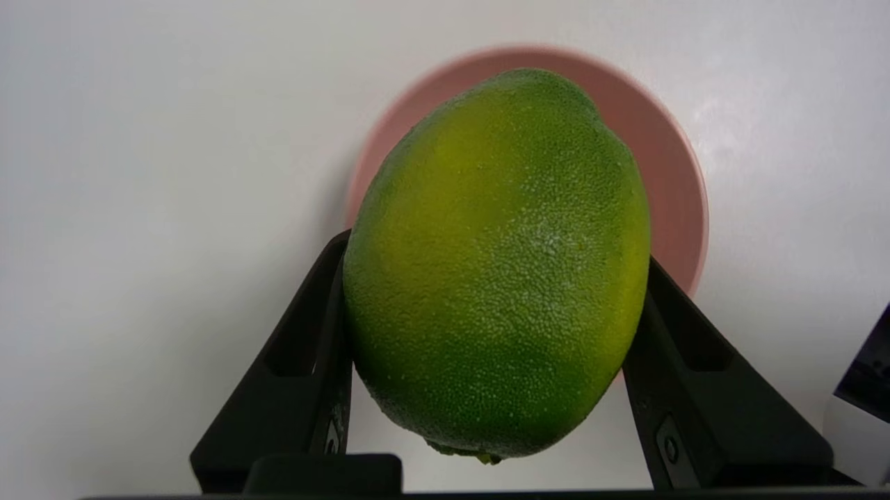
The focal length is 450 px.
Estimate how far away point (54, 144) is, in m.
0.279
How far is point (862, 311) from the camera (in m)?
0.244
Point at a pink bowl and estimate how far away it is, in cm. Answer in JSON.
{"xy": [635, 113], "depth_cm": 19.2}
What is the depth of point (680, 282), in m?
0.198
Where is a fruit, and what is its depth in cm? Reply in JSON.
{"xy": [496, 261], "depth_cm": 8.1}
